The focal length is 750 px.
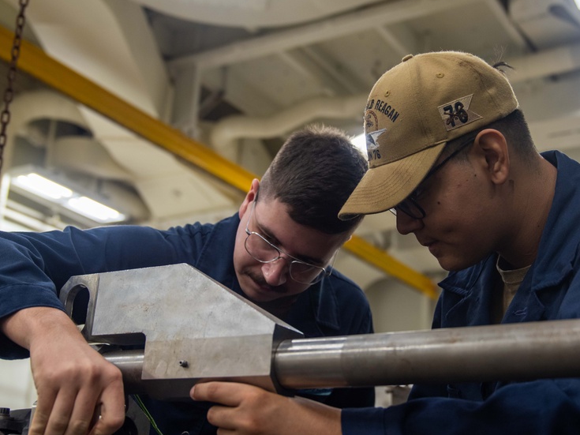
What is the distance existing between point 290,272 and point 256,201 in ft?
0.62

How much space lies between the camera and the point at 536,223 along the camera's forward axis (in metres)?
1.25

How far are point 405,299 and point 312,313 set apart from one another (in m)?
6.05

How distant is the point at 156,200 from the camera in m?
6.07

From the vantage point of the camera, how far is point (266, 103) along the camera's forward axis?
6.12 m

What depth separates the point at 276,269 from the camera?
1576mm

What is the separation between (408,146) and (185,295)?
455 millimetres

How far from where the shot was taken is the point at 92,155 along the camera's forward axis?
5755mm

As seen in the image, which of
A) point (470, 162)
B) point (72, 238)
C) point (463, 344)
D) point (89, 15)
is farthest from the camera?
point (89, 15)

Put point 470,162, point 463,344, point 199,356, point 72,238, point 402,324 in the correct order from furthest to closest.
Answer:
point 402,324 > point 72,238 > point 470,162 > point 199,356 > point 463,344

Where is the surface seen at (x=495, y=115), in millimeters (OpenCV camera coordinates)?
(341, -169, 1237)

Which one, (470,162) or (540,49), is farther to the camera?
(540,49)

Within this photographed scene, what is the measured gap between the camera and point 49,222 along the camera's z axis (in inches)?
245

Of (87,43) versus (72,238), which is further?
(87,43)

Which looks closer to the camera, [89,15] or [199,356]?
[199,356]

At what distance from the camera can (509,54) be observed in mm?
5060

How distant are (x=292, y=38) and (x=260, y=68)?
0.90 meters

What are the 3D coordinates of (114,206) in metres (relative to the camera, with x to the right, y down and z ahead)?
(-1.43, -0.09, 6.12)

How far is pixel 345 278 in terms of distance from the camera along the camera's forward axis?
1.93m

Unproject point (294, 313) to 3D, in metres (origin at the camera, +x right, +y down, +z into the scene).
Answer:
(0.01, 0.23, 1.76)

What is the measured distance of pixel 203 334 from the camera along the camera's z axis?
968 millimetres

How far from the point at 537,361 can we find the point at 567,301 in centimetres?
26
